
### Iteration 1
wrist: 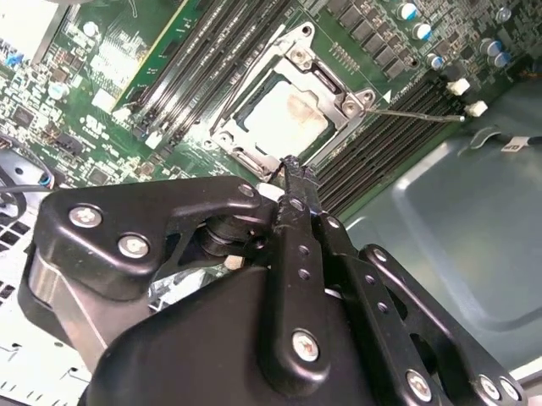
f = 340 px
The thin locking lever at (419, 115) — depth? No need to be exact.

~9 in

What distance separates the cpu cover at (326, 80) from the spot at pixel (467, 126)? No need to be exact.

~4 in

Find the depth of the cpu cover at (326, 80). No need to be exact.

~8 in


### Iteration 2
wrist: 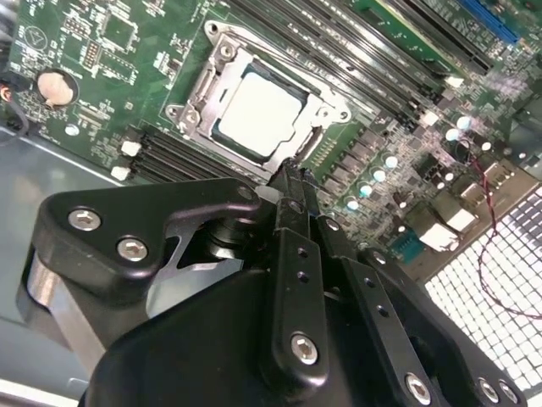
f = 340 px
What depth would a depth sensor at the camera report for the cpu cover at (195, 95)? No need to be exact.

~8 in


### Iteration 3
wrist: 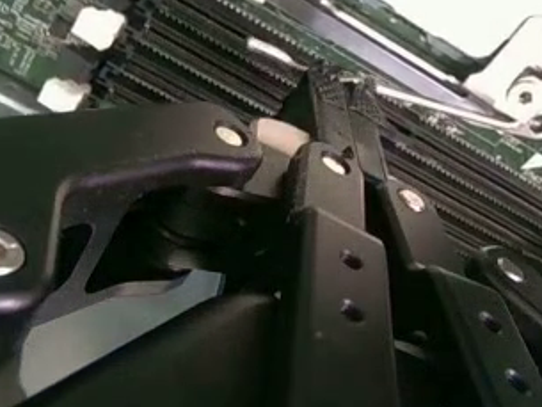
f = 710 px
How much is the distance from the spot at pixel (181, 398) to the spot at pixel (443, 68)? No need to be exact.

~5 in

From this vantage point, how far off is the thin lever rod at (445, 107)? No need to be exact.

~7 in


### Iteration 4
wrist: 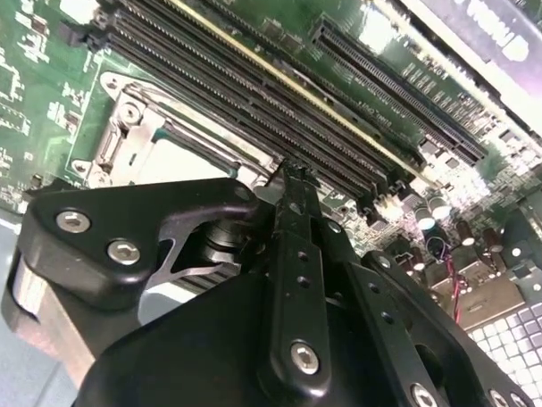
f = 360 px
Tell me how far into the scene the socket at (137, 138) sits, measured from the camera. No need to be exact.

~6 in

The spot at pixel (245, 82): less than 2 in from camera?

No

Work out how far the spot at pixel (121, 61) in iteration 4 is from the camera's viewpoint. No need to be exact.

~6 in

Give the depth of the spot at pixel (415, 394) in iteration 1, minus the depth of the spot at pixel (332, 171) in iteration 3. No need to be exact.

-2 in

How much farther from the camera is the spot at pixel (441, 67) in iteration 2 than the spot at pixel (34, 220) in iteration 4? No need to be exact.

5 in

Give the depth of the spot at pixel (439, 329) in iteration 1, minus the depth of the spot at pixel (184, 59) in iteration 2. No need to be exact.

-4 in

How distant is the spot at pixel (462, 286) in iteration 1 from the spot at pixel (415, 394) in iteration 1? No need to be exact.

~5 in

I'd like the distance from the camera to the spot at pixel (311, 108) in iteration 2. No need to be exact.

~8 in

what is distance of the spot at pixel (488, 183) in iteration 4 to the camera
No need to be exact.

~7 in

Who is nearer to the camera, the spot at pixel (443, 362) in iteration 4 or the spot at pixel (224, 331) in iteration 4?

The spot at pixel (224, 331) in iteration 4

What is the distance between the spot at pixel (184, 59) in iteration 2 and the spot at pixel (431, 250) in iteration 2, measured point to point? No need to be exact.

~9 in

